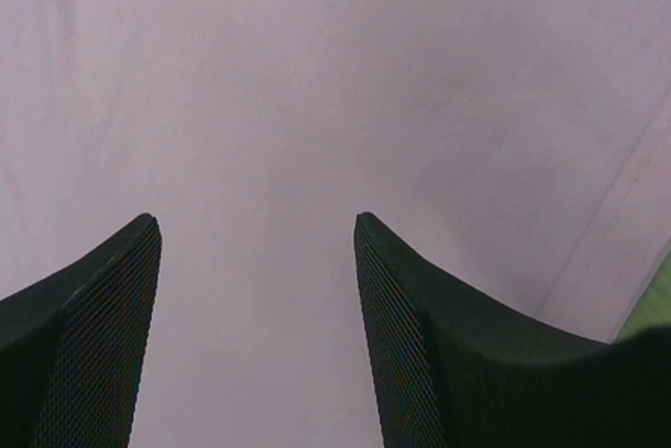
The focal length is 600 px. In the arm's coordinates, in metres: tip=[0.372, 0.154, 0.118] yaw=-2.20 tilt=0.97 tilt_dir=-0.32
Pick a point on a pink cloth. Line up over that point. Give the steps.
Pink cloth: pixel (248, 12)
Where the gripper would land: (366, 204)
Gap right in the image ≈ -0.051 m
Gap up in the image ≈ 0.082 m
Image right, in the arm's axes = (cos(yaw), sin(yaw)) = (cos(-2.20), sin(-2.20)) = (-0.589, -0.808)
Image up, in the arm's axes = (-sin(yaw), cos(yaw)) = (0.808, -0.589)
Move = gap right * image right + gap up * image up = -0.051 * (-0.589, -0.808) + 0.082 * (0.808, -0.589) = (0.096, -0.007) m
Goal = tip + move = (0.372, 0.154) + (0.096, -0.007) = (0.468, 0.147) m
Distance to move = sqrt(0.096^2 + (-0.007)^2) = 0.096 m
Lined up before the move (within 0.02 m)? 0.096 >= 0.02, so no
